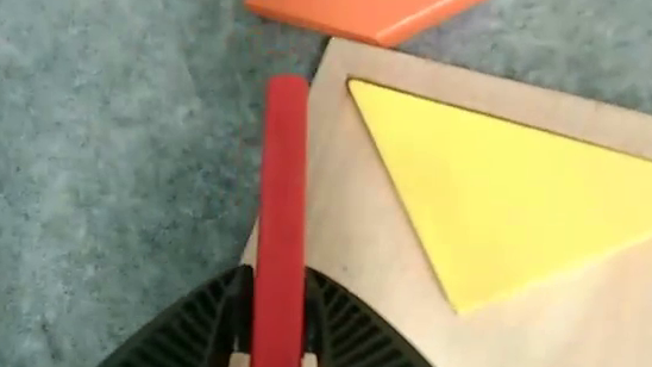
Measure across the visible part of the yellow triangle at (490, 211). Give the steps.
True size ≈ 4.8 cm
Edge pixels: (463, 311), (514, 124)
Size in pixels = √((514 − 463)² + (311 − 124)²) = 194 px
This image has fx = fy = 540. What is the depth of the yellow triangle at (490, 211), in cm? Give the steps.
Depth = focal length × true size / size in pixels = 540 × 4.8 / 194 = 13.4 cm
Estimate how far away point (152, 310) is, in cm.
16.9
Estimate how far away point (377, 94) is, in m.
0.15
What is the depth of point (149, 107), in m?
0.18
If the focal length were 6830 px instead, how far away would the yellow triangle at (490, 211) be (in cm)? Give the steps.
Depth = focal length × true size / size in pixels = 6830 × 4.8 / 194 = 169.0 cm
